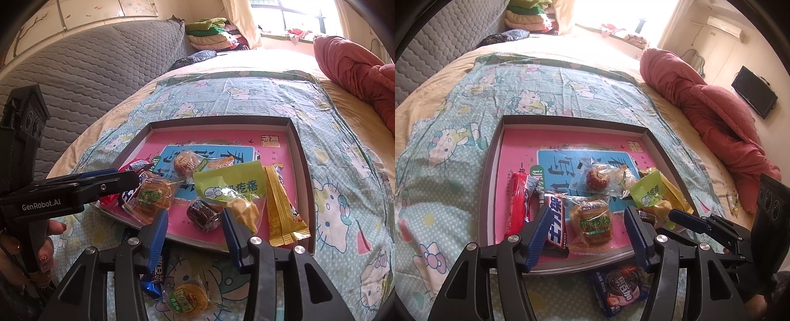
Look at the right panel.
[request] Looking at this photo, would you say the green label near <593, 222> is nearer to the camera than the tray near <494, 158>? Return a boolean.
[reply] True
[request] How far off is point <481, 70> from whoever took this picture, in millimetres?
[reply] 316 mm
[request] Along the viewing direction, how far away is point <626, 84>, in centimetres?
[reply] 56.2 cm
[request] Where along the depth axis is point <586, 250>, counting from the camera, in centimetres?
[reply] 13.7 cm
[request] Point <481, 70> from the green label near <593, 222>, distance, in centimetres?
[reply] 53.4 cm
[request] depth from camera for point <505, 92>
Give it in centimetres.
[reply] 28.7 cm
